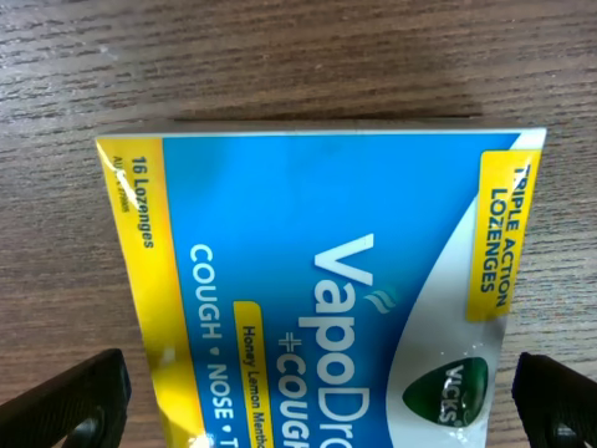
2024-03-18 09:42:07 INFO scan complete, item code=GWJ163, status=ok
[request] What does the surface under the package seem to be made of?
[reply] Wood, or a wood-look material
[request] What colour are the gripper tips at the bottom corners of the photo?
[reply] The gripper tips are black.
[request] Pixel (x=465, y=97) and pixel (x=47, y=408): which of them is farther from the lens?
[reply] Pixel (x=465, y=97) is deeper.
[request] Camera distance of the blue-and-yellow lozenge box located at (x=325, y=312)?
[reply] About 7.9 centimeters.
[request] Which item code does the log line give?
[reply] GWJ163
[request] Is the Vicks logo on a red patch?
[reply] No, the patch is dark green.
